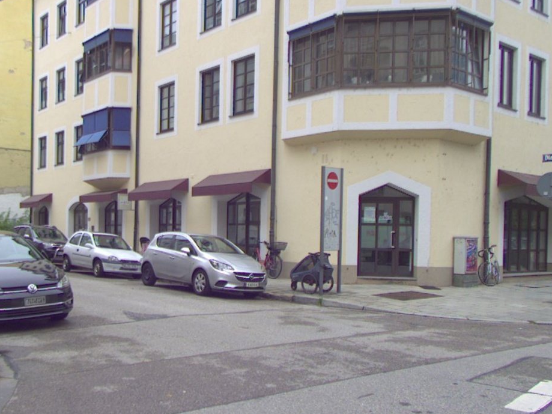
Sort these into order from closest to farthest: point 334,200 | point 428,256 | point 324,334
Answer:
point 324,334 < point 334,200 < point 428,256

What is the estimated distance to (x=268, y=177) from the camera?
18659 millimetres

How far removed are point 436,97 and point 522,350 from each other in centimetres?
925

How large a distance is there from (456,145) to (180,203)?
10.2 metres

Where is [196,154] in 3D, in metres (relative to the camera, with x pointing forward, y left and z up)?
(21.57, 2.88, 1.85)

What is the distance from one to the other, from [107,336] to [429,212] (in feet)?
36.5

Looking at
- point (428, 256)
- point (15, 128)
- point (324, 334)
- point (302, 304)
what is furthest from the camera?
point (15, 128)

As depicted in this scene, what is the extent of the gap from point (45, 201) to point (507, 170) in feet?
73.9

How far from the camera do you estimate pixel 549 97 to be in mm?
21439

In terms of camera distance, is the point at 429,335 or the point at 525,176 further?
the point at 525,176

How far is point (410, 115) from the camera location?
1663cm

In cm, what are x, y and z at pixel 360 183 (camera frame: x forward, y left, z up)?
(1698, -222, 60)

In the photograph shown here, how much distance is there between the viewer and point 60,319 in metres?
9.21

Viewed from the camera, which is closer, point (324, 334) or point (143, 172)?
point (324, 334)

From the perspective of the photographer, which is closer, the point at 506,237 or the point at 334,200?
the point at 334,200

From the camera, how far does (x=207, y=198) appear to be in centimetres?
2104

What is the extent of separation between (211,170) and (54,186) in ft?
43.6

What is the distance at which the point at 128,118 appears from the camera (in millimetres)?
24836

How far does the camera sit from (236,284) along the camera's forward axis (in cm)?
1348

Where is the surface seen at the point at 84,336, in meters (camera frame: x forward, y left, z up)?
(7.85, 2.62, -1.72)

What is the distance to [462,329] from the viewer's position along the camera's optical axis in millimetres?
10351

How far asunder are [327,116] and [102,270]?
7.85 meters

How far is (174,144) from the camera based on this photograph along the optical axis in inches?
890
